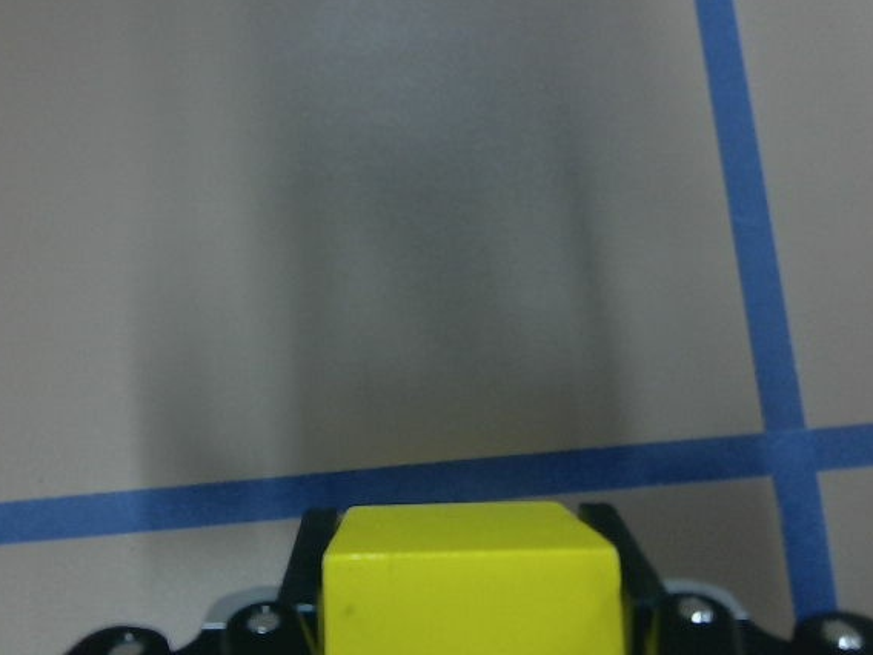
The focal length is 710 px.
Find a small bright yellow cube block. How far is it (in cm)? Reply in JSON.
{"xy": [431, 578], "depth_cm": 12.3}
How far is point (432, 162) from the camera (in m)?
0.183
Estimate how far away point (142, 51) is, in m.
0.190
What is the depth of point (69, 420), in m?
0.177
